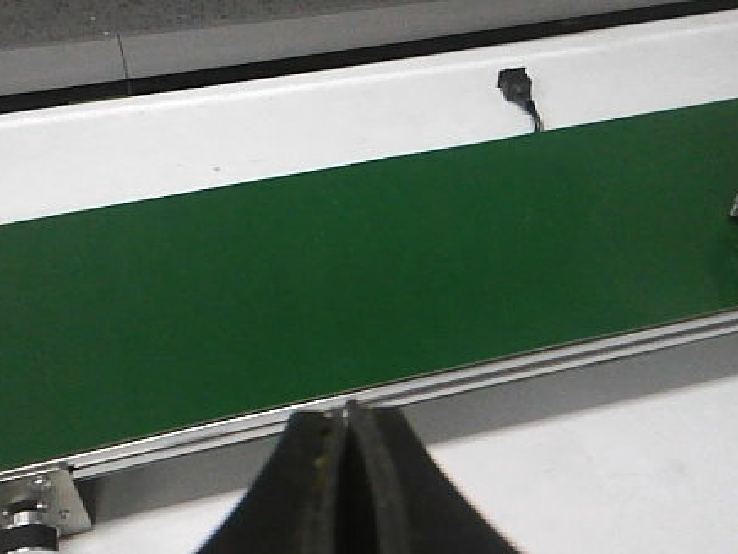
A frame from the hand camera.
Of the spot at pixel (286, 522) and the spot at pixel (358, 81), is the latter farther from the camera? yes
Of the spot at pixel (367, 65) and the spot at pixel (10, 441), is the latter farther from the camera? no
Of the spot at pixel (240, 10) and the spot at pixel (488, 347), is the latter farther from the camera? no
